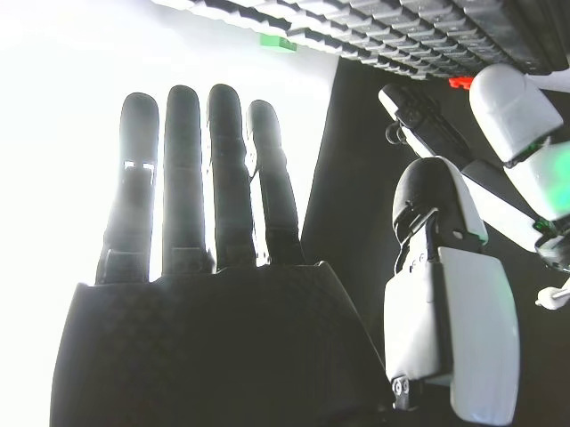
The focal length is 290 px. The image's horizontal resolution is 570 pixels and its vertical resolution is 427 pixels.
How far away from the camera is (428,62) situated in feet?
0.724

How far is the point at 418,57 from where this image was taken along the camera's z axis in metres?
0.206
